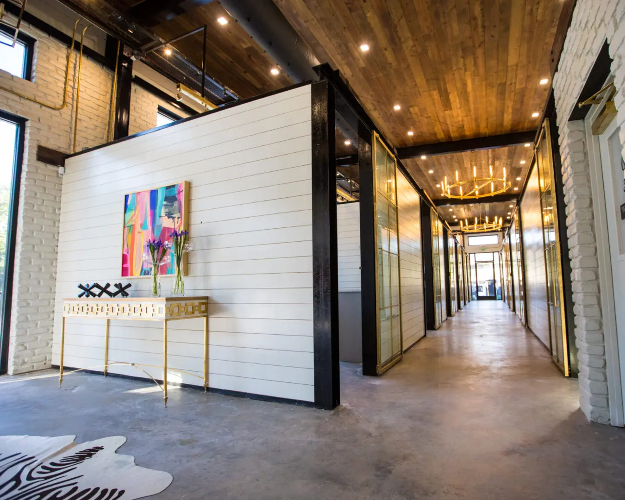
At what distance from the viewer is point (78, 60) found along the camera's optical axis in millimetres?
5199

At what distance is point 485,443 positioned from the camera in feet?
7.80

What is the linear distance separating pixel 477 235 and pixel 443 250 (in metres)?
11.8

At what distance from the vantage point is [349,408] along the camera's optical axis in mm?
3098

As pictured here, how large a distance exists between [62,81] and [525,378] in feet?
23.2

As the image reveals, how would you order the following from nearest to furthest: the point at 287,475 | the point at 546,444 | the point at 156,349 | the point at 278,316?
the point at 287,475 → the point at 546,444 → the point at 278,316 → the point at 156,349

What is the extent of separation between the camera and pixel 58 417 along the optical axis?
116 inches

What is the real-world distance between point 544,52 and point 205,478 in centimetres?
602

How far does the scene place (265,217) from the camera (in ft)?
11.5

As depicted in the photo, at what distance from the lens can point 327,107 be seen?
130 inches

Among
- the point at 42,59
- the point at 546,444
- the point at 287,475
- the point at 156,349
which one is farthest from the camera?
the point at 42,59

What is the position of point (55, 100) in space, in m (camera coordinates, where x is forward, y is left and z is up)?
(4.94, 3.51, 2.04)

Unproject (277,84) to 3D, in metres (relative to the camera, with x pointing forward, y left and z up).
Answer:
(6.05, 0.59, 2.77)

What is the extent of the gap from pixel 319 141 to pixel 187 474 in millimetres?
2696

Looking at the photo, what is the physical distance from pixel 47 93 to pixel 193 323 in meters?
3.84

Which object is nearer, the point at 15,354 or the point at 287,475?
the point at 287,475

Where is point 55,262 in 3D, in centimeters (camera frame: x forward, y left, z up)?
(498, 354, -17)

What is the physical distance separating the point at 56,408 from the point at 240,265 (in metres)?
2.02

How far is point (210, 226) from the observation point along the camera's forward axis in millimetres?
3836

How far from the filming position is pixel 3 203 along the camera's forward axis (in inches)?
181

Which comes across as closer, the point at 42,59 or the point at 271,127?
the point at 271,127

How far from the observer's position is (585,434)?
250 centimetres

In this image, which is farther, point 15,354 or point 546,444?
point 15,354
